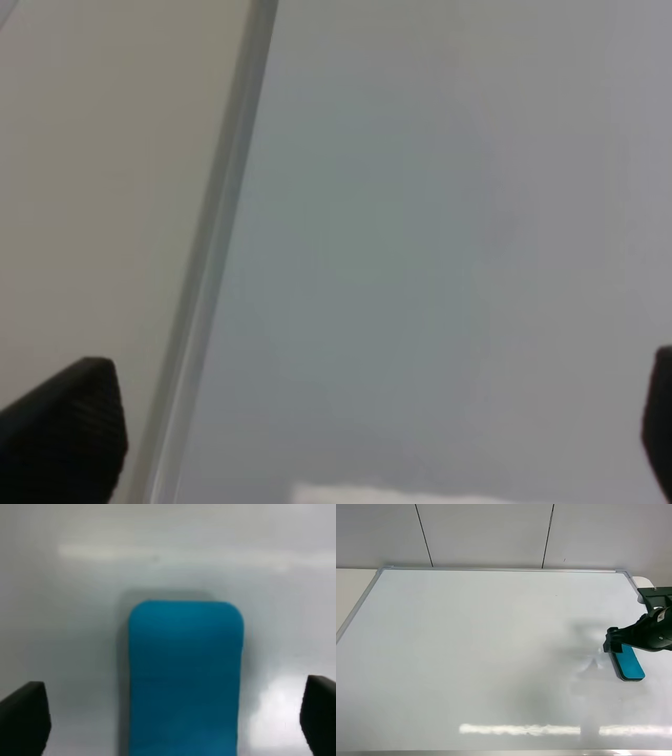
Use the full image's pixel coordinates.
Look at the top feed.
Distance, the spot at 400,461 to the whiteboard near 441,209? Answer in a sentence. The distance of the spot at 400,461 from the whiteboard near 441,209 is about 16.6 centimetres.
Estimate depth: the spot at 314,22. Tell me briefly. The depth at the spot at 314,22 is 44.1 centimetres.
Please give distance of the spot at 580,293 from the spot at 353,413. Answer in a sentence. The spot at 580,293 and the spot at 353,413 sit about 16.6 centimetres from each other.
